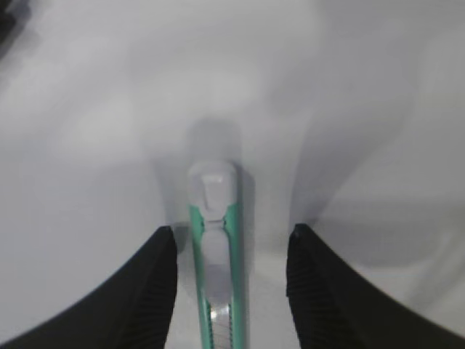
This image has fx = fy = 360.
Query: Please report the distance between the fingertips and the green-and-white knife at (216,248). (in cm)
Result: About 1.0 cm
